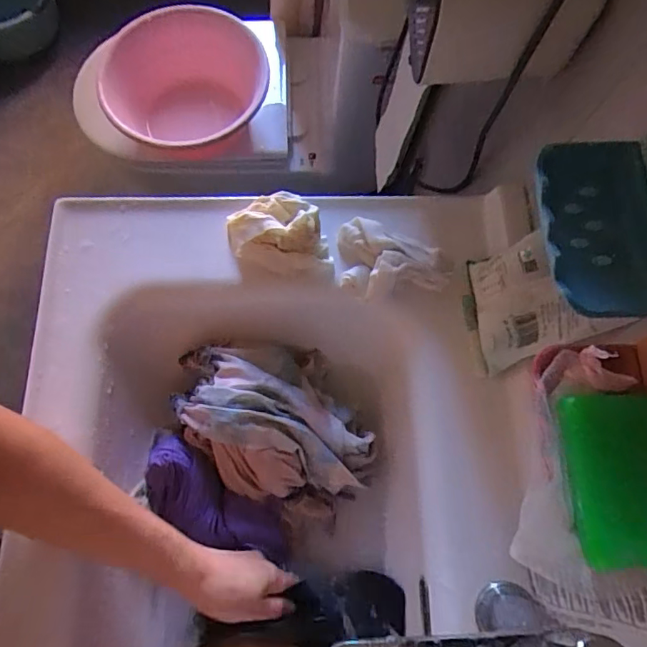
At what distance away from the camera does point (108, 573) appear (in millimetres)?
485

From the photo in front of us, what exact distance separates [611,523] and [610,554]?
0.061ft

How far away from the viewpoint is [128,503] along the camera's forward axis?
0.418m

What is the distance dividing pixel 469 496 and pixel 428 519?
5.0 centimetres

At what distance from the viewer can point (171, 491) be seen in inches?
20.18

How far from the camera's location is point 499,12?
0.436 meters

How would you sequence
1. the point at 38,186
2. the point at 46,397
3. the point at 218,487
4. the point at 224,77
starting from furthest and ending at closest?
1. the point at 38,186
2. the point at 224,77
3. the point at 218,487
4. the point at 46,397

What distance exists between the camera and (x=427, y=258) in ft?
1.641

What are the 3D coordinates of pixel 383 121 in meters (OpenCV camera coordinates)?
(0.090, -0.305, 0.760)

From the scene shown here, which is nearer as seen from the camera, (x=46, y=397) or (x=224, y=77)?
(x=46, y=397)

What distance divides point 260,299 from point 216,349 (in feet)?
0.234

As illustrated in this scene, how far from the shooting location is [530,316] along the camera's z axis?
46.9cm

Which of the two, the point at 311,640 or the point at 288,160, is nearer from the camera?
the point at 311,640

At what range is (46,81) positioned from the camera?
162.8 cm

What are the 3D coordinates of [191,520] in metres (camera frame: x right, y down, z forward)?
(-0.136, 0.202, 0.514)

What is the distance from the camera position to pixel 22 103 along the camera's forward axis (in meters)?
1.621

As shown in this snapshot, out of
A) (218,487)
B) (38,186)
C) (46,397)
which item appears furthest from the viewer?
(38,186)

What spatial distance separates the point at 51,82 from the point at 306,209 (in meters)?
1.608

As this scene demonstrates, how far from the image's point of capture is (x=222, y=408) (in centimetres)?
49.8

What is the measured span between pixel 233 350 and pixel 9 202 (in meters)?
1.414

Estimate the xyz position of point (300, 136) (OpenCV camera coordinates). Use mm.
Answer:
(-51, -404, 1081)

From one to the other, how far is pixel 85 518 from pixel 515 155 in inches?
25.22

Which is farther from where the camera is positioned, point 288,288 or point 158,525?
point 288,288
